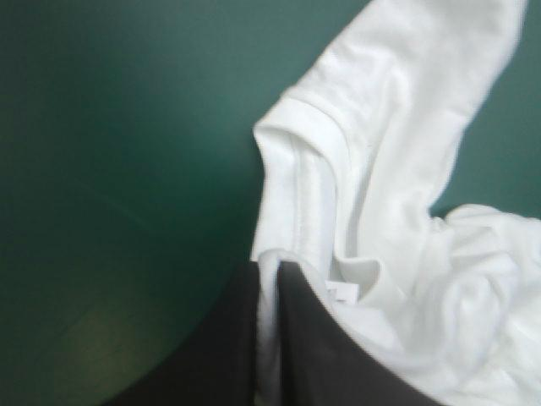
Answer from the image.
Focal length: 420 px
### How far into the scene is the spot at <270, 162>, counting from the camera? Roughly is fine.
19 cm

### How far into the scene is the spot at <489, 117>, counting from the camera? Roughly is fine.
22 cm

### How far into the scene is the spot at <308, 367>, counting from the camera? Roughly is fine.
7 cm

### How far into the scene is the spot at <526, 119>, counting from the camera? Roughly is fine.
22 cm

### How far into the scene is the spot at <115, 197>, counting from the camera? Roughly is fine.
21 cm

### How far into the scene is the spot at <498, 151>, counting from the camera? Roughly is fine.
22 cm

